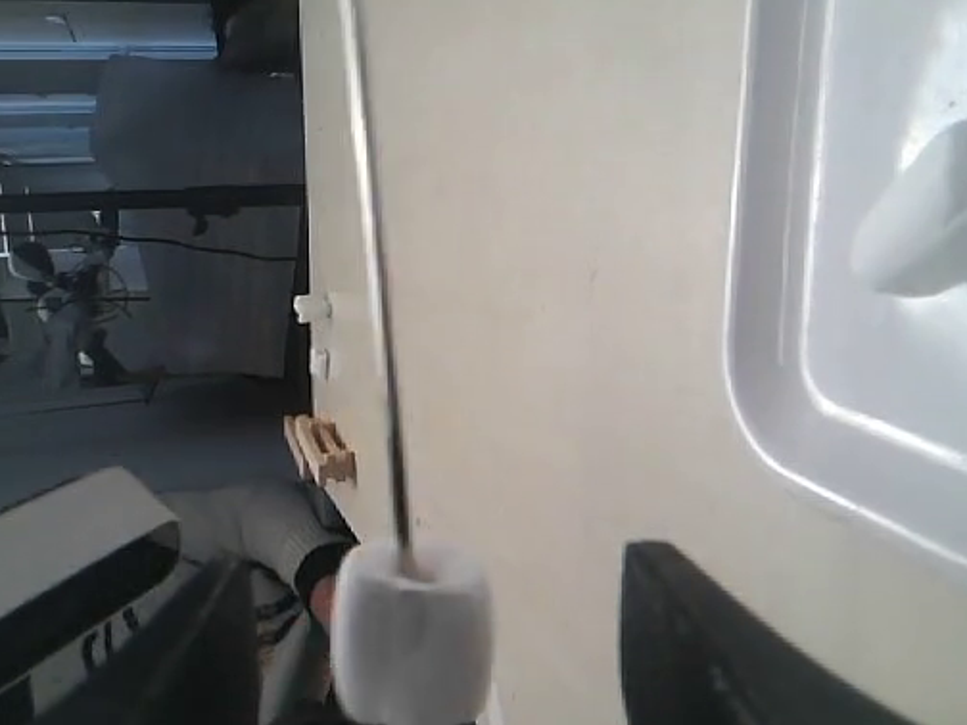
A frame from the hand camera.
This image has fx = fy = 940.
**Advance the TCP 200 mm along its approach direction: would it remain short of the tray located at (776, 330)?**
no

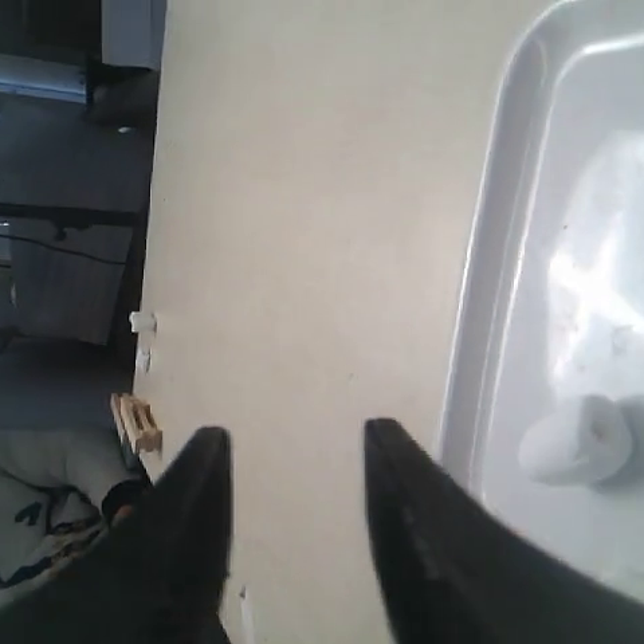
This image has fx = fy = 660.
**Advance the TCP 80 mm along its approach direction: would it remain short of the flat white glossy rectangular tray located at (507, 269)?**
yes

